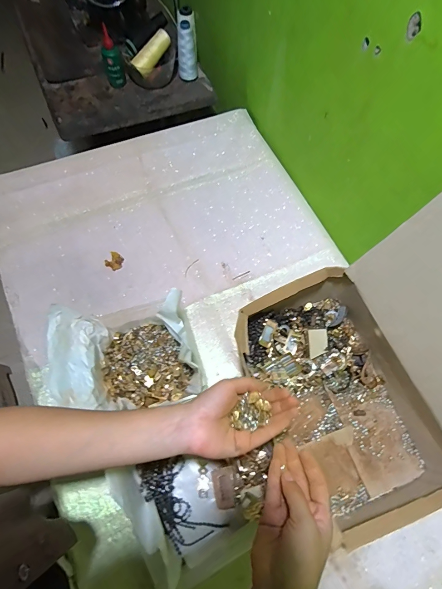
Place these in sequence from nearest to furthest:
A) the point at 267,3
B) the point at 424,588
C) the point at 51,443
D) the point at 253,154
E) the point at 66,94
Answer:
the point at 51,443 → the point at 424,588 → the point at 267,3 → the point at 253,154 → the point at 66,94

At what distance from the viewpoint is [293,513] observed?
285 millimetres

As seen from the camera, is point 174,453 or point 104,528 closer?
point 174,453

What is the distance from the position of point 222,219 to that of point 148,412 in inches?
17.56

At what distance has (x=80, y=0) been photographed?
88.9 centimetres

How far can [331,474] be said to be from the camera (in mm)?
460

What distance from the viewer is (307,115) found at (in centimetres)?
61.9

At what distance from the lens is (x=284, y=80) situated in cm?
64.2

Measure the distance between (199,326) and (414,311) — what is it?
33.3 cm

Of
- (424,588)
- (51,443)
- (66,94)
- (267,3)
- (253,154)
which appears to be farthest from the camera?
(66,94)

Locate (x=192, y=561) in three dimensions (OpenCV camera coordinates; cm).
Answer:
(-3.8, 35.4, 41.4)

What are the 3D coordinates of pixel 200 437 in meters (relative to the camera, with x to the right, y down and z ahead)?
(-0.021, 0.147, 0.328)

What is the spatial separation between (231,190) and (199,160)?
0.330 ft

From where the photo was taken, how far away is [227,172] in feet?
2.410

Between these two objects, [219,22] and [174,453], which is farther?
[219,22]

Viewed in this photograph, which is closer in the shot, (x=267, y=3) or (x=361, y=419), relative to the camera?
(x=361, y=419)

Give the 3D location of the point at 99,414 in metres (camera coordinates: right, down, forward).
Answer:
(-0.126, 0.126, 0.340)

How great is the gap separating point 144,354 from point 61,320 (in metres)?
0.126

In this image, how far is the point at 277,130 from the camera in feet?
2.385

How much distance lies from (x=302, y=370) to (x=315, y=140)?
1.367 ft

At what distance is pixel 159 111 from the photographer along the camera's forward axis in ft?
2.712

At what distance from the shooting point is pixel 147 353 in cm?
50.3

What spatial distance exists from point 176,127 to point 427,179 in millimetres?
555
